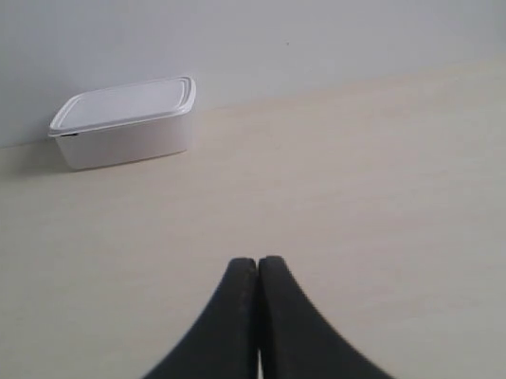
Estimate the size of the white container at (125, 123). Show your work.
Real size ≈ 17.6 cm
Edge pixels: (50, 136), (190, 113)
Size in pixels = √((190 − 50)² + (136 − 113)²) = 142 px
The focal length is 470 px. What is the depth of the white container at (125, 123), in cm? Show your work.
Depth = focal length × real size ÷ size in pixels = 470 × 17.6 ÷ 142 = 58.3 cm
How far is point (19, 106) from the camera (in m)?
0.69
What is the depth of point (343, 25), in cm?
65.7
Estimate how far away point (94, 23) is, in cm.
63.5
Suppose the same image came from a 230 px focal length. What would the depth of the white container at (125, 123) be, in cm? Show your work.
Depth = focal length × real size ÷ size in pixels = 230 × 17.6 ÷ 142 = 28.5 cm
